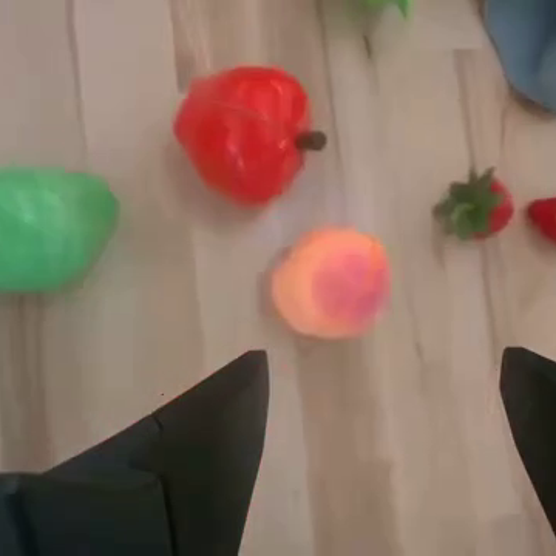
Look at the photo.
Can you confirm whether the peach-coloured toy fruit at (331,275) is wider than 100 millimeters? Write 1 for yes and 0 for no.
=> 0
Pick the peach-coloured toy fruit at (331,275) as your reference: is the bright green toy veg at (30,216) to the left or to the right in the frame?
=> Left
